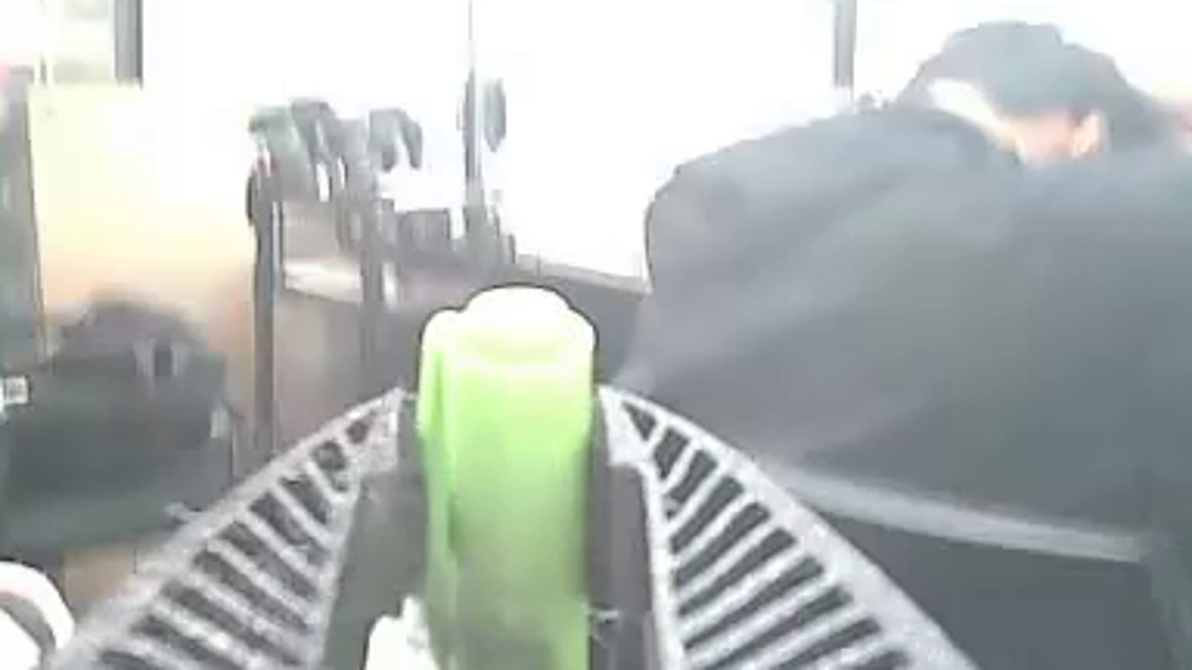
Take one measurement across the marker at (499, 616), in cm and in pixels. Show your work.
Physical size ≈ 1.5 cm
Edge pixels: (429, 616), (588, 618)
Size in the image = √((588 − 429)² + (618 − 616)²) = 159 px
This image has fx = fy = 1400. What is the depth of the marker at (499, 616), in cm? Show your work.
Depth = focal length × physical size / size in the image = 1400 × 1.5 / 159 = 13.2 cm
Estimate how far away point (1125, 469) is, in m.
0.69
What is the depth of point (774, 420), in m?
0.73
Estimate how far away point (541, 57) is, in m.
2.64
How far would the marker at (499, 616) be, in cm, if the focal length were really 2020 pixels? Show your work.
Depth = focal length × physical size / size in the image = 2020 × 1.5 / 159 = 19.1 cm
